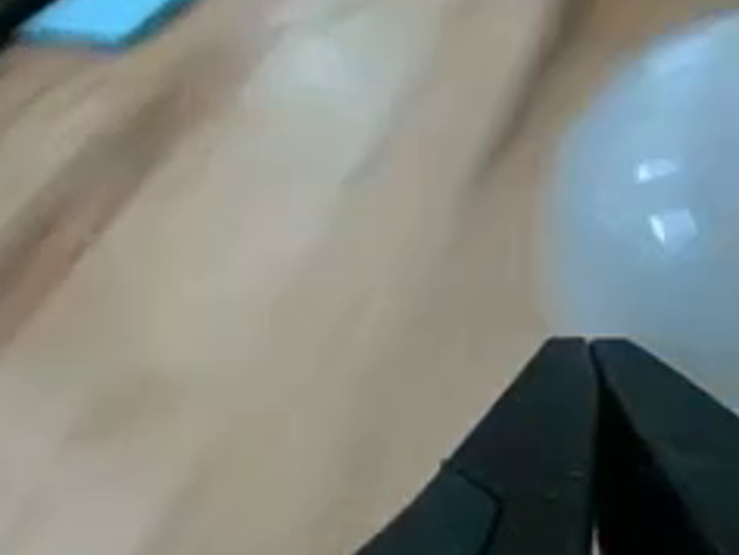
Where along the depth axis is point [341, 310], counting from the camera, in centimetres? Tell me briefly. Point [341, 310] appears at a camera distance of 32.6 centimetres.
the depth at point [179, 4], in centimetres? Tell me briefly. Along the camera's viewing axis, point [179, 4] is 52.1 centimetres out.
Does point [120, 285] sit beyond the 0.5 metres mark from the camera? No.
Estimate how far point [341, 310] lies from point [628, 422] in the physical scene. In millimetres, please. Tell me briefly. Taking depth into account, point [628, 422] and point [341, 310] are 245 millimetres apart.
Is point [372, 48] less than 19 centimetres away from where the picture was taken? No.
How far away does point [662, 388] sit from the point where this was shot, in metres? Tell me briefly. Point [662, 388] lies at roughly 0.089 metres from the camera.
